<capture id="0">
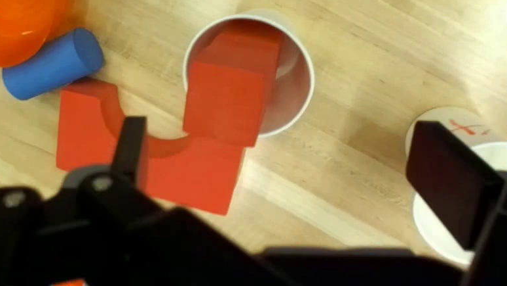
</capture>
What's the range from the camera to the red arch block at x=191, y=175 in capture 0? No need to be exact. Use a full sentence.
Seen from the camera, the red arch block at x=191, y=175 in capture 0 lies at a depth of 15 in.
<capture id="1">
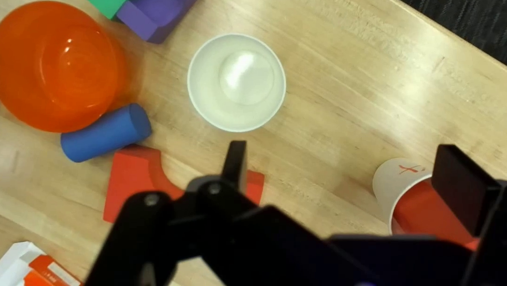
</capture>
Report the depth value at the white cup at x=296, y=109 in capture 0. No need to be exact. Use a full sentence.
The white cup at x=296, y=109 in capture 0 is at a depth of 12 in.
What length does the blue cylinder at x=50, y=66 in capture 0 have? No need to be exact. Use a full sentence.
The physical length of the blue cylinder at x=50, y=66 in capture 0 comes to roughly 3 in.
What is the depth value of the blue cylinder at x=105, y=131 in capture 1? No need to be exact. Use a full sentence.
The distance between the camera and the blue cylinder at x=105, y=131 in capture 1 comes out to 13 in.
